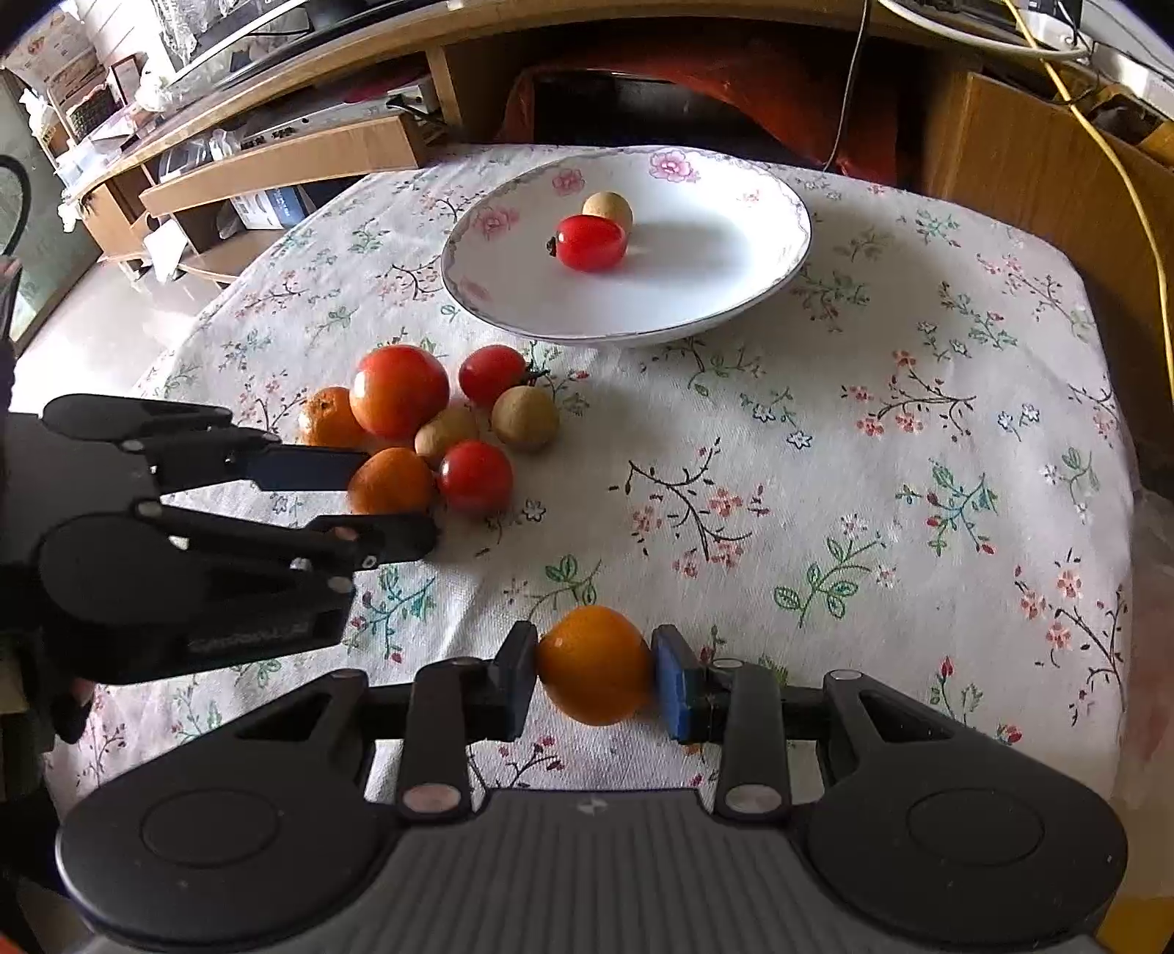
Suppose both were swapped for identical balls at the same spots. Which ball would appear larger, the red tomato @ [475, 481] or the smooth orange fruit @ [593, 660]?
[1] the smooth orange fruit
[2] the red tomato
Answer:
1
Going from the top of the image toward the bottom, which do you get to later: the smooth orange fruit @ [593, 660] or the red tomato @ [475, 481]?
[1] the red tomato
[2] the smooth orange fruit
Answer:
2
